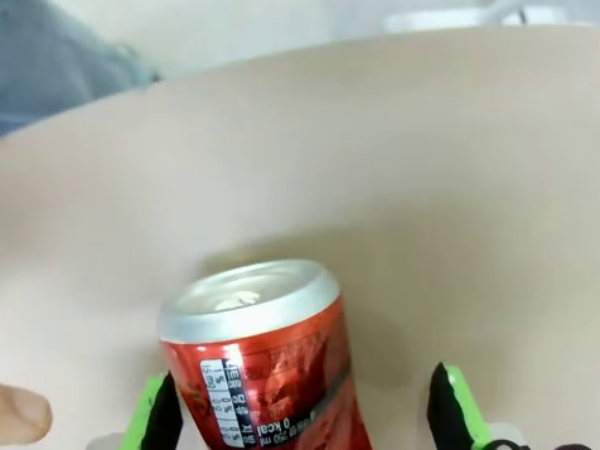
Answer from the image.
Depth to the red can located at 270,390, please. (in centimetres) Leave out the unit.
Answer:
10.2
distance from camera to the spot at 513,218? (in centimetres) Leave out the unit.
Answer:
14.3
how far away is the spot at 364,401 from the camera in this shot
(in centimetres) Leave out the unit.
Answer:
15.3
Estimate depth: the spot at 304,209. (in centimetres) Leave out the unit.
Answer:
14.3
Any idea how far the spot at 464,241 is from the red can located at 270,390? (in centimetres) Leave out the unit.
Answer:
8.0
Tell me which of the spot at 330,194 and the spot at 250,425 is more distant from the lens.
Answer:
spot at 330,194
I want to know how far the spot at 464,241 is from the camera. (in centimetres) Leave out the unit.
Answer:
14.4
distance camera the spot at 542,5
(in centimetres) Leave out the unit.
Answer:
94.4
